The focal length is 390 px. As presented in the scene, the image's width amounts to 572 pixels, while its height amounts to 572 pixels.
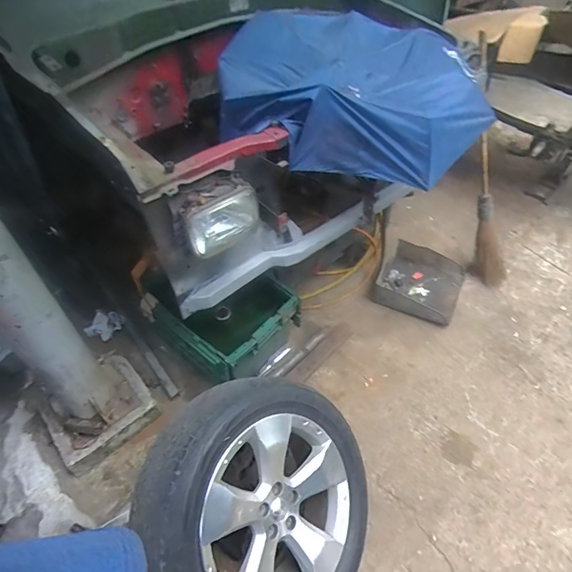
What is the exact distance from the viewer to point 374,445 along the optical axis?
1.499 m

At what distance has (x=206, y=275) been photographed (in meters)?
1.137

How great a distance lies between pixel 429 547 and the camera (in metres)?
1.270

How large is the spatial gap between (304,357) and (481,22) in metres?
2.129

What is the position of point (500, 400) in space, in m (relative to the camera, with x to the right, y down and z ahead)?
(0.887, 0.476, 1.618)

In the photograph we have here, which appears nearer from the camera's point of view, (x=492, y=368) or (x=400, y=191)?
(x=400, y=191)

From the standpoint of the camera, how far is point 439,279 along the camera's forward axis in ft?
6.878

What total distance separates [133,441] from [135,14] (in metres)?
1.565

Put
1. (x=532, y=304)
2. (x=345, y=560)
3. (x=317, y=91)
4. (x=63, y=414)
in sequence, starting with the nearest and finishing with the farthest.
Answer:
(x=317, y=91) < (x=345, y=560) < (x=63, y=414) < (x=532, y=304)

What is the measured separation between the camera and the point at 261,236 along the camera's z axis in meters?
1.193

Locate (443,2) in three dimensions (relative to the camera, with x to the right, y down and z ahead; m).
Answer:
(0.918, -1.649, 2.270)

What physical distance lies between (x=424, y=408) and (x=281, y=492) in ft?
2.686

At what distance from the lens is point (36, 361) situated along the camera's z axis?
116.0 centimetres

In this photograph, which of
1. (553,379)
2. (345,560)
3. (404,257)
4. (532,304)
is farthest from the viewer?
(404,257)

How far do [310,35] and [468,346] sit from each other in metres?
1.454

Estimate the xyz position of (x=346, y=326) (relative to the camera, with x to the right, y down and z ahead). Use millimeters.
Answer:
(286, 189, 1842)

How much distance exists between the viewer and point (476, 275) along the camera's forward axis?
2.063m

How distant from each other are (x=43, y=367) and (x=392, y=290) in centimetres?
152.9

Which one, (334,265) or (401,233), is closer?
(334,265)

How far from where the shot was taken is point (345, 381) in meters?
1.664

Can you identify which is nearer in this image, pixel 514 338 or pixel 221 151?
pixel 221 151

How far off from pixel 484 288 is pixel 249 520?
66.00 inches

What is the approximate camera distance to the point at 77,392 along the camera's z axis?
127.4 cm
